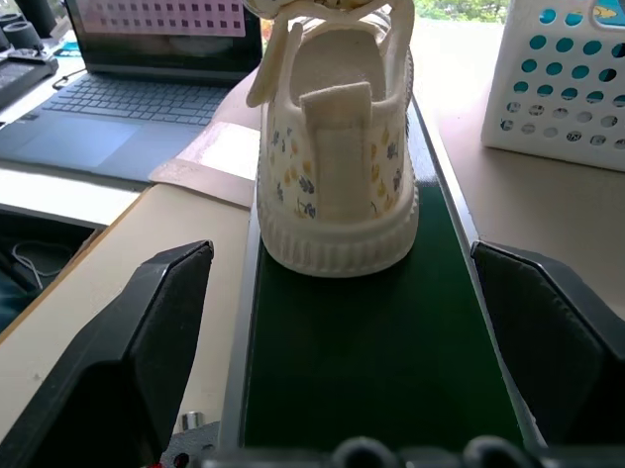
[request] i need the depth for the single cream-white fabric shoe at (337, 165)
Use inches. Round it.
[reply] 4 inches.
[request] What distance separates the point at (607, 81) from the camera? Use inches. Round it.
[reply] 9 inches.
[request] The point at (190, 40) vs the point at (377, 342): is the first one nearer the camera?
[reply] No.
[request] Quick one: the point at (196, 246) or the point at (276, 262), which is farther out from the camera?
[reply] The point at (276, 262).
